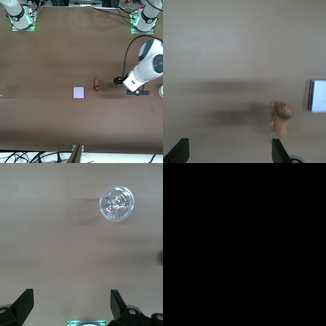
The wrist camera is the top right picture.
On which side, left or right, of the fingers is the lion @ (281, 122)? Use a full sentence.
Compared with the jaws, the lion @ (281, 122) is off to the right.
Distance of the phone @ (325, 95) from the gripper fingertips? No need to be exact. Use a full sentence.
The separation between the fingertips and the phone @ (325, 95) measures 32 centimeters.
How far is the lion @ (281, 122) from me, looking through this camera? No need to be exact. Use a full sentence.
The distance from the camera to the lion @ (281, 122) comes out to 33 centimeters.
